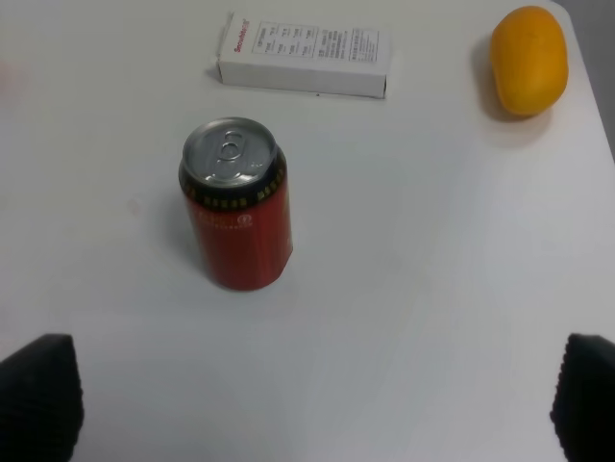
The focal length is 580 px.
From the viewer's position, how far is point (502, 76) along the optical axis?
1.647ft

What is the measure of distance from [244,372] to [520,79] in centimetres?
32.6

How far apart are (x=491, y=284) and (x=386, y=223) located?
8.9 centimetres

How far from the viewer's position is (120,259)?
433 millimetres

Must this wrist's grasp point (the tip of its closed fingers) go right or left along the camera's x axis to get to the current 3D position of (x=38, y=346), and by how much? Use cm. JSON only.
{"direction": "left", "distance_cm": 5.4}

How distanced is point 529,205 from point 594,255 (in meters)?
0.060

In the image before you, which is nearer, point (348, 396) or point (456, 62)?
point (348, 396)

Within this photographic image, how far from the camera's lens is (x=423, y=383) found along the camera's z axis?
0.374m

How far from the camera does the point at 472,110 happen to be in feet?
1.719

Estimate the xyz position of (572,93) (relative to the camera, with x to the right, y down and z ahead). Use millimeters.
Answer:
(244, -129, 536)

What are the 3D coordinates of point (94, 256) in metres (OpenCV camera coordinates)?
(-0.157, 0.016, 0.435)

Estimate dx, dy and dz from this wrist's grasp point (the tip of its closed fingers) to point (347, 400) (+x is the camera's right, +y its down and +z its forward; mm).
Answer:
(22, 74, 248)

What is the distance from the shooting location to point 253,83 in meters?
0.532

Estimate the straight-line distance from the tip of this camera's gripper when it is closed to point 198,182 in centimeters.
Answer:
22.9

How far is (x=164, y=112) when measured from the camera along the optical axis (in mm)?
523

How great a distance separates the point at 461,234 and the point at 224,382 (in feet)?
0.682

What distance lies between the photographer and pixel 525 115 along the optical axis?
1.700 feet

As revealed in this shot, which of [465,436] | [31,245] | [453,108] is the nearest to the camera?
[465,436]

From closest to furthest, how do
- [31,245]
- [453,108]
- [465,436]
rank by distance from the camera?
[465,436]
[31,245]
[453,108]

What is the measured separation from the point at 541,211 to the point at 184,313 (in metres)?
0.283

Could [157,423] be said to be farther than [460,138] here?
No

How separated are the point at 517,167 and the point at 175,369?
314 millimetres

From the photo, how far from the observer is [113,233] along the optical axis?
17.60 inches

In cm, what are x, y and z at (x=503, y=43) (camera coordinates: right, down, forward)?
(17.3, -16.7, 51.1)

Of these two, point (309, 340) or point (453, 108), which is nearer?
point (309, 340)

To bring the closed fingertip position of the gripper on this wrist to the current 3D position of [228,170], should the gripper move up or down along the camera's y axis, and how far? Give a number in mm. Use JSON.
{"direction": "up", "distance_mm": 67}

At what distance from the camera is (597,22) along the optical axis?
65.0 cm
